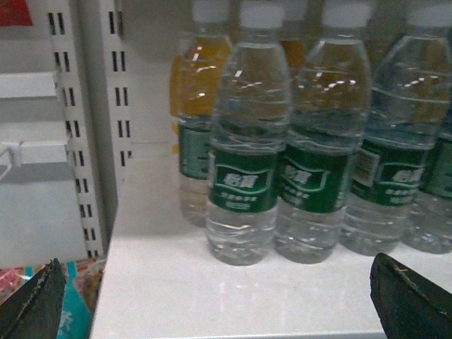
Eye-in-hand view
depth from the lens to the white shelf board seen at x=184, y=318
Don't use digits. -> thirty-one centimetres
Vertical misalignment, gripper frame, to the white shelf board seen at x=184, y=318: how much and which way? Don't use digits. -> seventeen centimetres down
